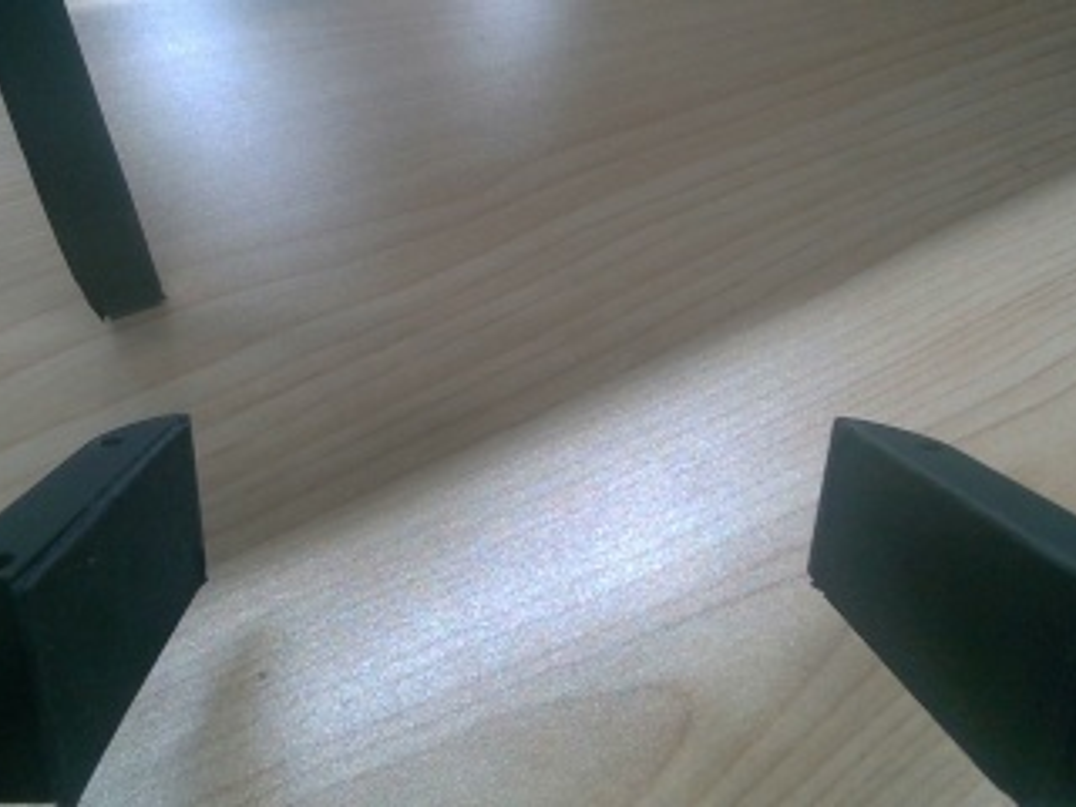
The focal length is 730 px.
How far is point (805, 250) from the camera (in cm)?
18.0
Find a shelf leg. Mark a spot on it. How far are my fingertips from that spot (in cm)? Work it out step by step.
Where the fingertips would meet: at (505, 451), depth ≈ 11.4 cm
Shelf leg: at (72, 159), depth ≈ 12.5 cm
Ahead = object depth − fingertip depth = 12.5 − 11.4 = 1.1 cm
Right of the fingertips ≈ -7.4 cm
Down from the fingertips ≈ -5.0 cm
Straight-line distance = √(ahead² + right² + down²) = √(1.1² + (-7.4)² + (-5.0)²) = 9.0 cm
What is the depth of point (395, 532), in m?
0.129
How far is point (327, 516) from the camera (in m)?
0.131
